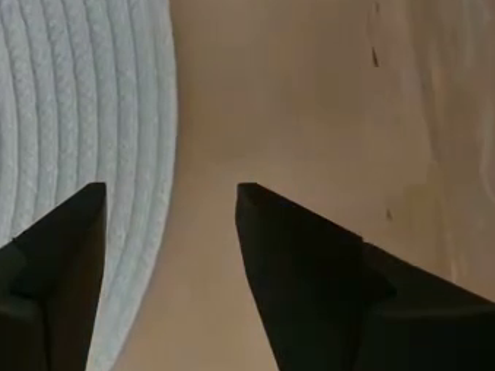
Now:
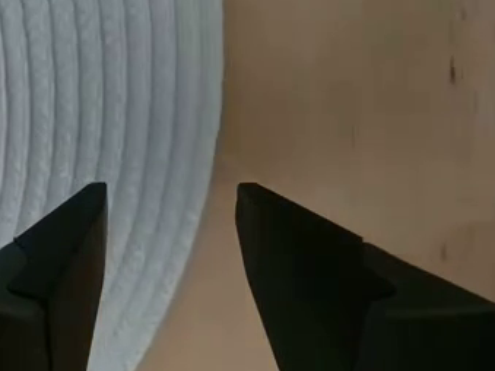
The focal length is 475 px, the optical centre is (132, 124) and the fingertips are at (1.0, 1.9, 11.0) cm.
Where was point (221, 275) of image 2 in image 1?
[194, 248]
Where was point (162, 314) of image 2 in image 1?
[145, 286]
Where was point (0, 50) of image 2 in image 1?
out of view
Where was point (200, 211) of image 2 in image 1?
[169, 191]
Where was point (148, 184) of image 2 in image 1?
[122, 171]
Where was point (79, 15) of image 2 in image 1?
[51, 32]
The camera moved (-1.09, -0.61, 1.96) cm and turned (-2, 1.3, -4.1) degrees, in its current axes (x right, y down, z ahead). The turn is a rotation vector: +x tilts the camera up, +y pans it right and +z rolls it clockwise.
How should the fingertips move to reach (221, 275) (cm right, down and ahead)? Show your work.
In image 1: (194, 248)
Lens distortion: small
With the camera's turn undone = (194, 248) rotated by (2, -1.3, 4.1) degrees = (174, 234)
Parallax in x = 174 - 221 = -47 px
Pixels from centre = 174 - 132 = 42 px
Depth = (focal length · move right - pixels from centre · move ahead) / parallax = (475 · (-1.09) - 42 · 1.96) / (-47) = (-517.75 - 82.32) / (-47) = -600.07 / (-47) = 12.8 cm
Right of the camera = (x - centre x) · depth / focal length = (221 - 132) · 12.8 / 475 = 2.4 cm
Down from the camera = (y - centre y) · depth / focal length = (275 - 124) · 12.8 / 475 = 4.1 cm
From the fingertips = (right, down, depth) - fingertips = (2.4, 4.1, 12.8) - (1.0, 1.9, 11.0) = (1.4, 2.2, 1.8) cm
Is that point where the fingertips would close? no
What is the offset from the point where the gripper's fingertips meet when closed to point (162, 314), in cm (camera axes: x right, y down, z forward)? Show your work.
In image 1: (145, 286)
Lens distortion: small
With the camera's turn undone = (145, 286) rotated by (2, -1.3, 4.1) degrees = (123, 268)
Parallax in y = 268 - 314 = -46 px
Pixels from centre = 268 - 124 = 144 px
Depth = (focal length · move down - pixels from centre · move ahead) / parallax = (475 · (-0.61) - 144 · 1.96) / (-46) = (-289.75 - 282.24) / (-46) = -571.99 / (-46) = 12.4 cm
Right of the camera = (x - centre x) · depth / focal length = (162 - 132) · 12.4 / 475 = 0.8 cm
Down from the camera = (y - centre y) · depth / focal length = (314 - 124) · 12.4 / 475 = 5.0 cm
From the fingertips = (right, down, depth) - fingertips = (0.8, 5.0, 12.4) - (1.0, 1.9, 11.0) = (-0.2, 3.1, 1.4) cm
Is that point where the fingertips would close? no
